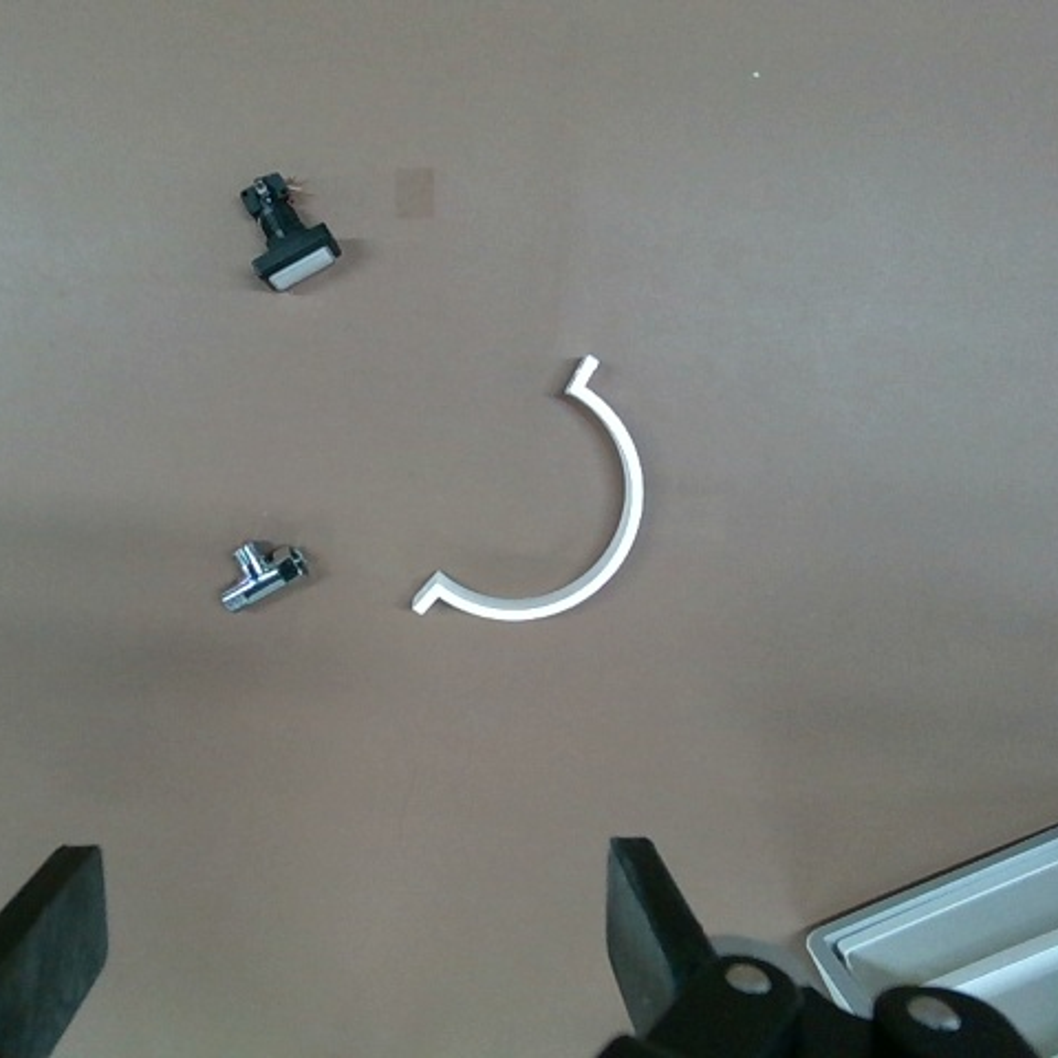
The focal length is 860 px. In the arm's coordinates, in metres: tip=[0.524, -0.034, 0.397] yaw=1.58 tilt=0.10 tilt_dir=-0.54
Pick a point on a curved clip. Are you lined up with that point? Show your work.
Curved clip: pixel (439, 585)
Going straight down, the gripper lands at: (432, 524)
Error right in the picture ≈ 0.005 m
Error up in the picture ≈ -0.037 m
Picture right, in the arm's axes = (cos(yaw), sin(yaw)) = (cos(1.58), sin(1.58)) = (-0.009, 1.000)
Picture up, in the arm's axes = (-sin(yaw), cos(yaw)) = (-1.000, -0.009)
Move = error right × picture right + error up × picture up = 0.005 × (-0.009, 1.000) + (-0.037) × (-1.000, -0.009) = (0.037, 0.005) m
Goal = tip + move = (0.524, -0.034) + (0.037, 0.005) = (0.561, -0.029) m
Length of the move = √(0.037² + 0.005²) = 0.037 m
Lined up (within 0.02 m)? 0.037 ≥ 0.02, so no
